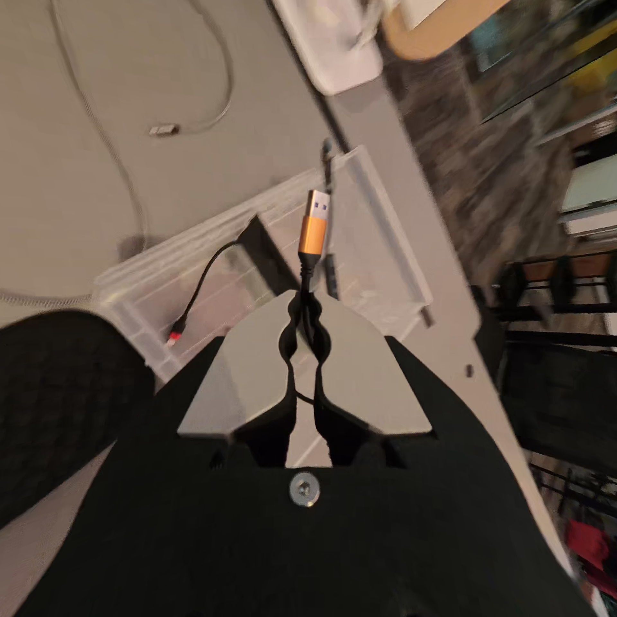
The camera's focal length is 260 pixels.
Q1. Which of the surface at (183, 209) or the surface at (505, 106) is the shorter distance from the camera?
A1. the surface at (183, 209)

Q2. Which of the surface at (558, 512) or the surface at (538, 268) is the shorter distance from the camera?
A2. the surface at (538, 268)

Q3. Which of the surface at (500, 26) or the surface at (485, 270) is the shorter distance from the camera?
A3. the surface at (485, 270)

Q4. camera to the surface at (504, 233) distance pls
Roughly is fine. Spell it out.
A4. two hundred thirty-three centimetres

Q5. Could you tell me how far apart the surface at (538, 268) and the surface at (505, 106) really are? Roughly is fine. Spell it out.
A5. one hundred thirty-three centimetres

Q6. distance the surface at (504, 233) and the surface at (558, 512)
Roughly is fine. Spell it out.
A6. three hundred nine centimetres

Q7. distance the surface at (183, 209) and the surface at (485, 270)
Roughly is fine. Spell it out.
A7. two hundred forty-two centimetres

